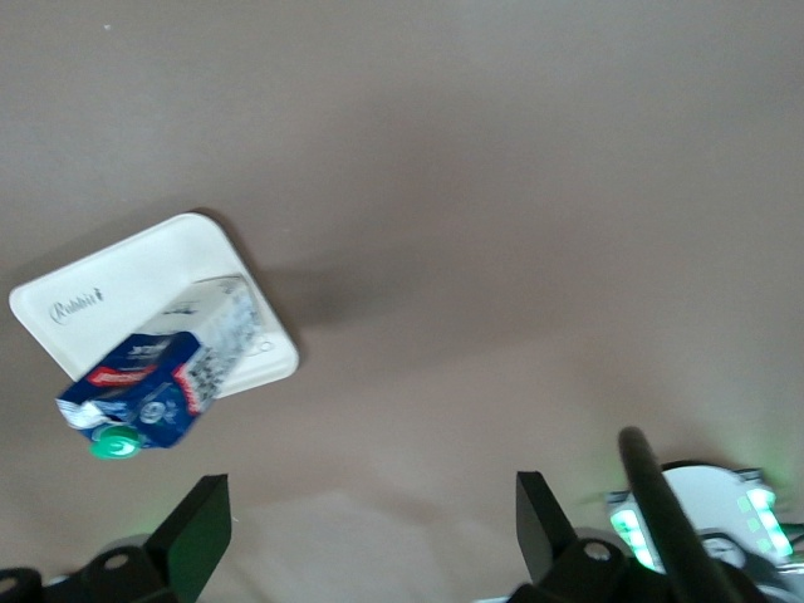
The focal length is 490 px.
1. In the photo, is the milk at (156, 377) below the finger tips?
no
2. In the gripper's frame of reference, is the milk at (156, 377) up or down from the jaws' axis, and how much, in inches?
1.0 in down
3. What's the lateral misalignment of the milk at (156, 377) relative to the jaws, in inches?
7.3 in left
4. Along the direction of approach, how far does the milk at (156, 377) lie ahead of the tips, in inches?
around 8.8 in
